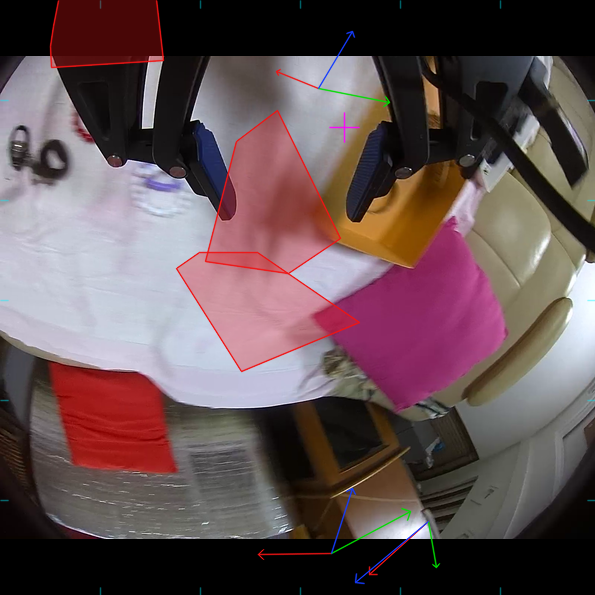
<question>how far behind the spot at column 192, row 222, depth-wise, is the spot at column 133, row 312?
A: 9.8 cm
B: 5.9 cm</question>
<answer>B</answer>
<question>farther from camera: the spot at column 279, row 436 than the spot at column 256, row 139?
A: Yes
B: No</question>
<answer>A</answer>
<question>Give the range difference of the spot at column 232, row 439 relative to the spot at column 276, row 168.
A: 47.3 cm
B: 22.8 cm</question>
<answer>A</answer>
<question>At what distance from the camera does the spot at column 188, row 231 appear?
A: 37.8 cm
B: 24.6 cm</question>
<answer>B</answer>
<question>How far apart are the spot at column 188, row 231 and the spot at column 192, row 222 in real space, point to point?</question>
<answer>1.4 cm</answer>
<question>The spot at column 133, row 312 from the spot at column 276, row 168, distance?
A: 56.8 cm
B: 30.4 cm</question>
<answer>B</answer>
